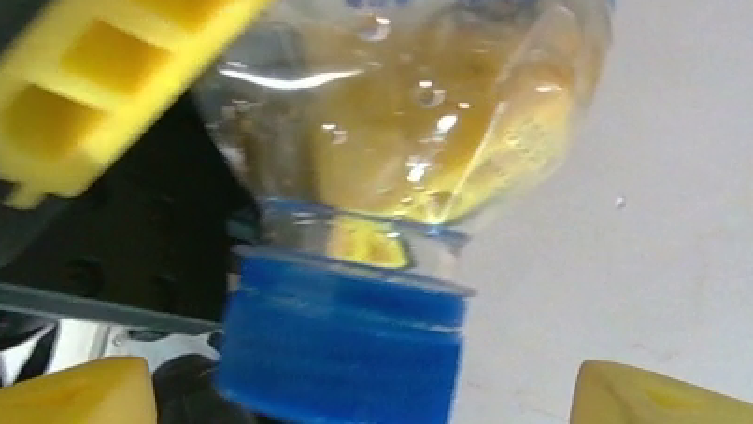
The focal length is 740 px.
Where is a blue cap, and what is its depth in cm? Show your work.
Location: (346, 348)
Edge pixels: (225, 326), (457, 368)
Size in the image = √((457 − 225)² + (368 − 326)²) = 236 px
Real size ≈ 2.9 cm
Distance from the camera = focal length × real size / size in the image = 740 × 2.9 / 236 = 9.1 cm
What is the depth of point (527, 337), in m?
0.384
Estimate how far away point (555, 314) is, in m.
0.375
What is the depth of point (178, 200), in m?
0.139
